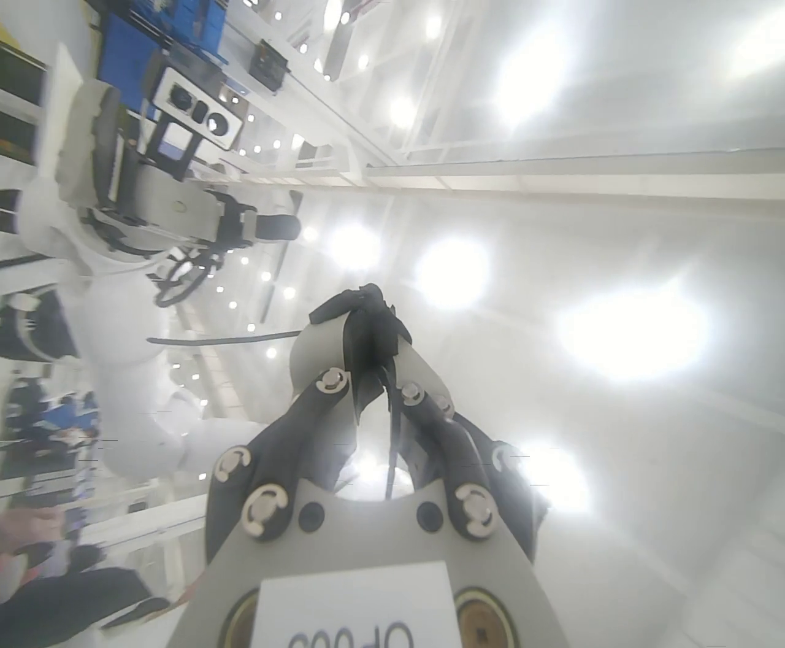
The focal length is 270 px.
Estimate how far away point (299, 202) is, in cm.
688.0
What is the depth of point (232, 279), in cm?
697.3
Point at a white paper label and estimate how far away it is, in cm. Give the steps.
Pixel: (402, 606)
Opposite edges: (258, 605), (454, 605)
Span in the image = 454 - 258 = 196 px
Real span ≈ 3.5 cm
Distance = focal length × real span / span in the image = 270 × 3.5 / 196 = 4.8 cm
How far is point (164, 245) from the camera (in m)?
0.231
